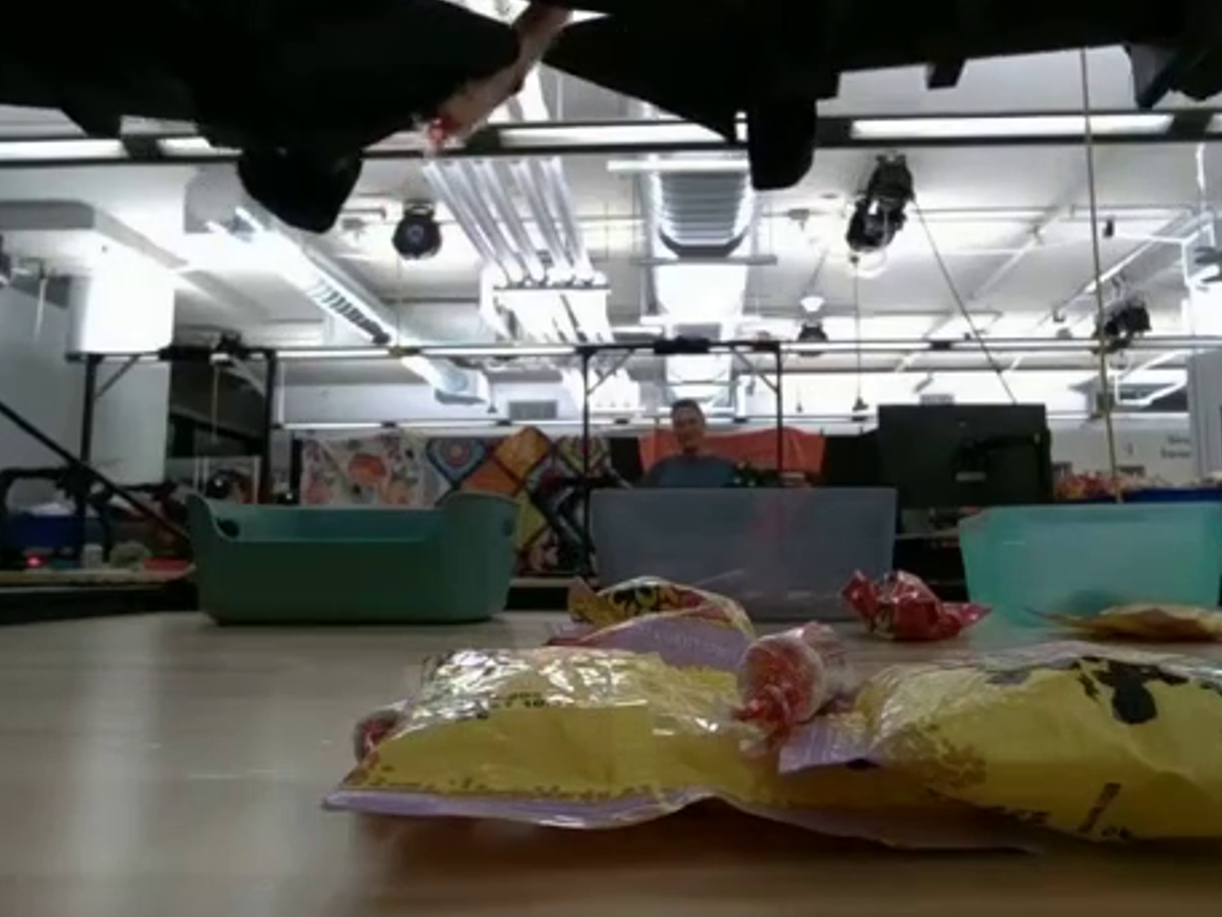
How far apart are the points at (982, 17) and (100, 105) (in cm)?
28.2
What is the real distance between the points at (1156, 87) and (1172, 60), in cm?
1.3
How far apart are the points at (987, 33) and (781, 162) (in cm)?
9.6
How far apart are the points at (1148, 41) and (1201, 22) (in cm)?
2.6
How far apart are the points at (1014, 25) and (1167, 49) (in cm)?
4.7
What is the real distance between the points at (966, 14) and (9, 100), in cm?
30.7
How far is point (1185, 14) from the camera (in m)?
0.26
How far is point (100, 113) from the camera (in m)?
0.29
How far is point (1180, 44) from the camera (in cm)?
26.3
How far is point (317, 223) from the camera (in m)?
0.36
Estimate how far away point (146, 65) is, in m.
0.26
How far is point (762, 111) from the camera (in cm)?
37.8
